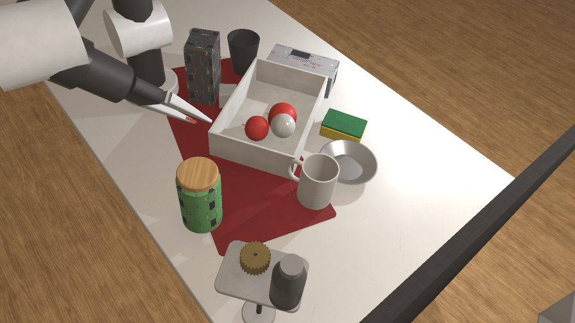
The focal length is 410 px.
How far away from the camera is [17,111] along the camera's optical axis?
189.1 cm

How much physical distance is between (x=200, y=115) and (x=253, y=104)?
1.052 ft

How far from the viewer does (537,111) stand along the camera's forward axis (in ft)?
7.379

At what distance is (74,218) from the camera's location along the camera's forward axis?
61.48 inches

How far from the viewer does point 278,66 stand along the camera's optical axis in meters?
1.082

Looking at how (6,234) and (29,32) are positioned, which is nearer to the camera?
(29,32)

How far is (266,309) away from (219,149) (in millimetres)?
371

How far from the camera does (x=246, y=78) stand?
1040 mm

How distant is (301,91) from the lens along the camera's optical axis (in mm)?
1119

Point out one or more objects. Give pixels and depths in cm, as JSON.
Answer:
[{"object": "block", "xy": [225, 93], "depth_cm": 102.9}, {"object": "bottle", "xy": [287, 282], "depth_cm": 51.9}, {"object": "sponge", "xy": [342, 126], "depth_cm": 99.9}, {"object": "ball", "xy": [282, 125], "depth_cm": 90.9}]

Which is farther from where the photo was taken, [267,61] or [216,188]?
[267,61]

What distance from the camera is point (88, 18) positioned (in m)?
1.261

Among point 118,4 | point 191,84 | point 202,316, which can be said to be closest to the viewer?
point 118,4

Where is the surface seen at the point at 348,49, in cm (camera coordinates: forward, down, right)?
(246.1, -67.1, 36.3)

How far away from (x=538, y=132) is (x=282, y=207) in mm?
1834

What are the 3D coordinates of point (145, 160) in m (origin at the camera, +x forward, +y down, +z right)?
(0.926, -0.002, -0.321)

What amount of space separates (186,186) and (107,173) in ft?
0.993

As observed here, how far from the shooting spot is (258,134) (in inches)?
37.41
